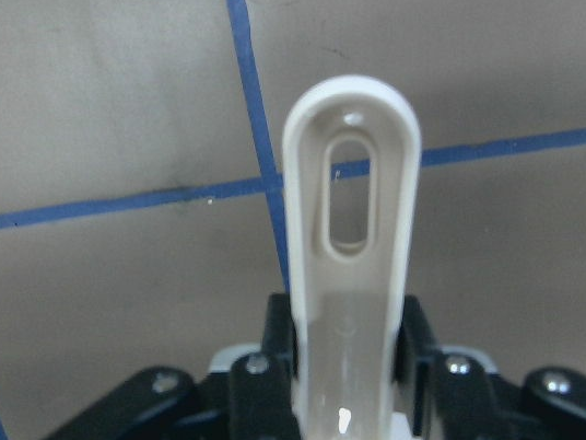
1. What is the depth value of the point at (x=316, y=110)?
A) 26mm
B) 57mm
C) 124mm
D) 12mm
C)
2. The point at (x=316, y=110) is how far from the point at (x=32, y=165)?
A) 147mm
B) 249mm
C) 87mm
B)
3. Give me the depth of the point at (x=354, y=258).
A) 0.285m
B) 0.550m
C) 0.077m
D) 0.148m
D)
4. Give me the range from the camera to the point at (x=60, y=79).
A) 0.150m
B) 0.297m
B)
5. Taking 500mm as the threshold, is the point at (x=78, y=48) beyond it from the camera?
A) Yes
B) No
B)
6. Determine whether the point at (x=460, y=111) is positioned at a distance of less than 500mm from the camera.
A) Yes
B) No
A)
